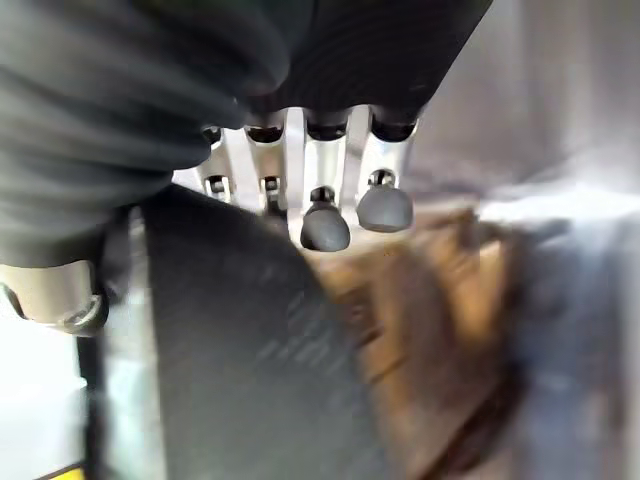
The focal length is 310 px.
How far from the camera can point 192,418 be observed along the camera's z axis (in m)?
0.060

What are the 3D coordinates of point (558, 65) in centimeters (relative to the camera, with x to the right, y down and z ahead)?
(17.4, -13.1, 21.5)

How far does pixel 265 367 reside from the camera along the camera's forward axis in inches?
2.75

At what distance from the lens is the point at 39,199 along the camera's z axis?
53 mm

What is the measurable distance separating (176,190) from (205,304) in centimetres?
2.8

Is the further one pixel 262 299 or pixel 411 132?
pixel 411 132

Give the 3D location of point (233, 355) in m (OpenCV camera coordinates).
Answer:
(-0.015, 0.021, 0.068)

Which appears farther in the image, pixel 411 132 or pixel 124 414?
pixel 411 132

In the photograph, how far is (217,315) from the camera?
0.226ft

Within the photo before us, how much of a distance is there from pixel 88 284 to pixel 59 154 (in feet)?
0.098

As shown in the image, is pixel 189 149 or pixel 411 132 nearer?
pixel 189 149

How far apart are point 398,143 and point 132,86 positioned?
8.6 centimetres

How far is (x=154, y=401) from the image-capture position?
60 millimetres

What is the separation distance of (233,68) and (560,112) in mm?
283

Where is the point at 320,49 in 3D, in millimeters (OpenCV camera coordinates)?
(3, -41, 63)

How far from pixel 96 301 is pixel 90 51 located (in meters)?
0.050

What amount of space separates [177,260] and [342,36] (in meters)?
0.056

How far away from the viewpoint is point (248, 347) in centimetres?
7.0

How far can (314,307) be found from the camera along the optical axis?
0.083 m

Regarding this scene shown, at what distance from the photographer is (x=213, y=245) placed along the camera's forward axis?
74 mm

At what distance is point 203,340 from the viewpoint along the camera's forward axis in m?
0.066
